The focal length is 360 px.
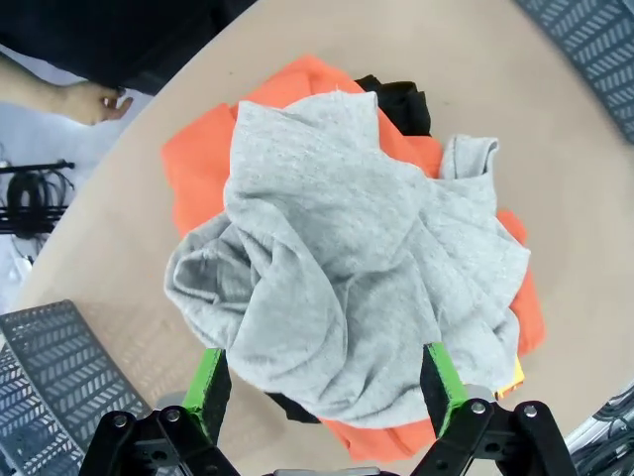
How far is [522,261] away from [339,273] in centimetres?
12.2

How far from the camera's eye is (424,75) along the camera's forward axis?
0.956ft

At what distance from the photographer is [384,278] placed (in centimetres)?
18.5

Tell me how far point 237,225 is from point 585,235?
32.3 cm

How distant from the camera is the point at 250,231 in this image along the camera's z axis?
0.169 meters

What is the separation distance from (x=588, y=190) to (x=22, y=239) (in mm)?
2156

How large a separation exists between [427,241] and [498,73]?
0.696 ft

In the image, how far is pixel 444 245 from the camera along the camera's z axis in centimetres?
19.1

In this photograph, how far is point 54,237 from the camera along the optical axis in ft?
1.213

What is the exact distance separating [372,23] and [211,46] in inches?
6.40

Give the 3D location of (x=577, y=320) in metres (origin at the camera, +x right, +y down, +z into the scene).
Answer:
(0.266, 0.083, 0.290)

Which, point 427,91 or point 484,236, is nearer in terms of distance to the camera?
point 484,236

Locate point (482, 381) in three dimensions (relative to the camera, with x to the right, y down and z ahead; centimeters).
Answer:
(11.1, 9.5, 20.8)

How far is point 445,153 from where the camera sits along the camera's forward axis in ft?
0.738

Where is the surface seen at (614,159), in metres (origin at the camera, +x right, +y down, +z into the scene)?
(0.305, -0.082, 0.267)

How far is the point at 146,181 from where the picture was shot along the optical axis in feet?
1.120

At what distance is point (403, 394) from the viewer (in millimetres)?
204

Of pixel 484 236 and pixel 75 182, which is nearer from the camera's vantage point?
pixel 484 236

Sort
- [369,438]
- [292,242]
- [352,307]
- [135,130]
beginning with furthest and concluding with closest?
[135,130], [369,438], [352,307], [292,242]

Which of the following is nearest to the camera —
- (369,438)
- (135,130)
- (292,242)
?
(292,242)

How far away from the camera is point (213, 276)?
186 millimetres

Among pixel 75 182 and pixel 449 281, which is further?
pixel 75 182

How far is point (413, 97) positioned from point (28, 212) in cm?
183.8
